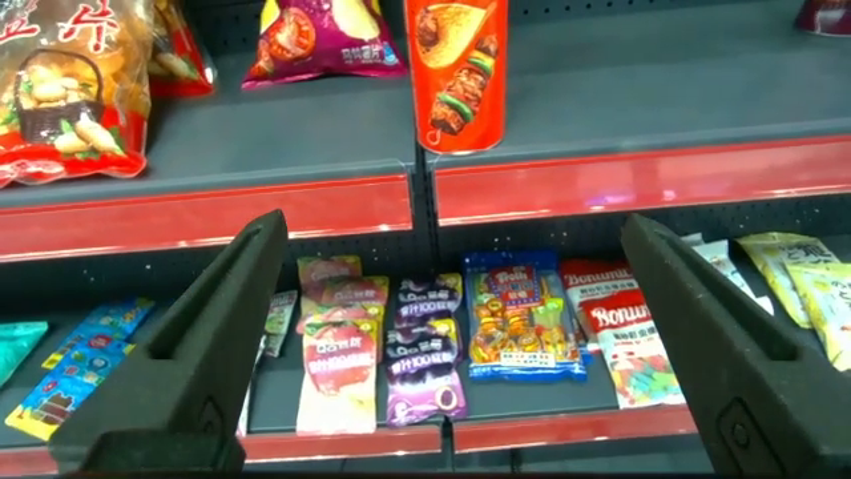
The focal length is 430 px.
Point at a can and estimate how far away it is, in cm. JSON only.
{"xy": [456, 27], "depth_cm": 25.3}
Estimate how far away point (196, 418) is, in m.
0.074
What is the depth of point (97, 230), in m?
0.317
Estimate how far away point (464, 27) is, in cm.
25.3
